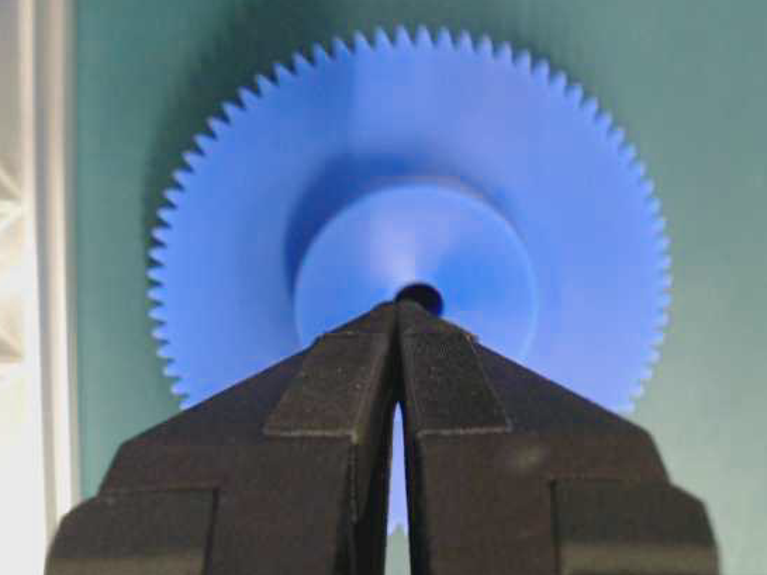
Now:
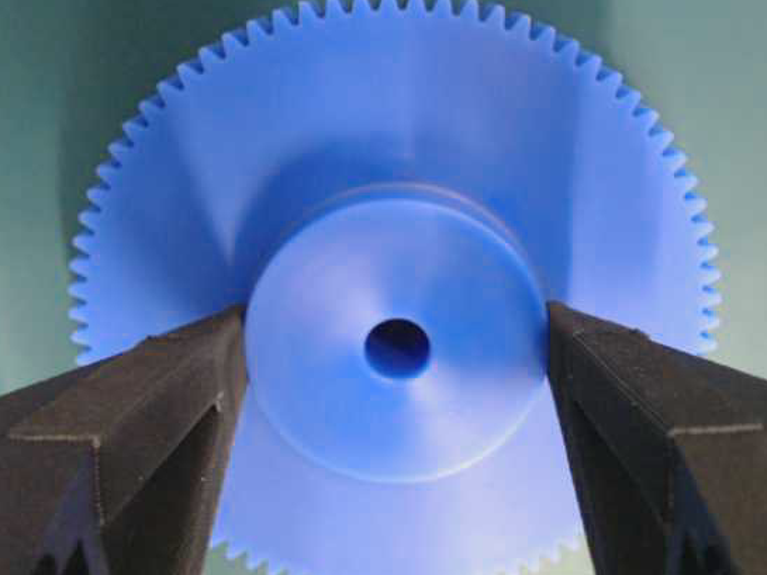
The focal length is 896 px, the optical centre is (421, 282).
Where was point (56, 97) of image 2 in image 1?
[147, 115]
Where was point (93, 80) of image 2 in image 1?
[178, 103]
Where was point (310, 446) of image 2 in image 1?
hidden
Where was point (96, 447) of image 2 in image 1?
on the gripper
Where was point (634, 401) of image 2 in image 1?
on the gripper
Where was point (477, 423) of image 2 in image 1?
hidden
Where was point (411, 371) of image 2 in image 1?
hidden
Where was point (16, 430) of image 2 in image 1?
on the gripper
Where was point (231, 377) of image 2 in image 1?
moved
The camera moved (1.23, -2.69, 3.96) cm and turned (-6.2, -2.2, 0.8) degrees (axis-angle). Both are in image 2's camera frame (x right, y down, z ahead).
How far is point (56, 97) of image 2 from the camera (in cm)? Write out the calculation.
In image 1: (147, 115)
Lens distortion: small
Corrected for the turn = (147, 115) rotated by (6.2, 2.2, -0.8) degrees = (175, 18)
Parallax in x = 175 - 56 = 119 px
Pixels from centre = 175 - 421 = -246 px
Depth = (focal length * move right - pixels from centre * move ahead) / parallax = (896 * 1.23 - (-246) * 3.96) / 119 = (1102.08 - (-974.16)) / 119 = 2076.24 / 119 = 17.4 cm
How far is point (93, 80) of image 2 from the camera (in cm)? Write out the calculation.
In image 1: (178, 103)
Lens distortion: small
Corrected for the turn = (178, 103) rotated by (6.2, 2.2, -0.8) degrees = (205, 5)
Parallax in x = 205 - 93 = 112 px
Pixels from centre = 205 - 421 = -216 px
Depth = (focal length * move right - pixels from centre * move ahead) / parallax = (896 * 1.23 - (-216) * 3.96) / 112 = (1102.08 - (-855.36)) / 112 = 1957.44 / 112 = 17.5 cm
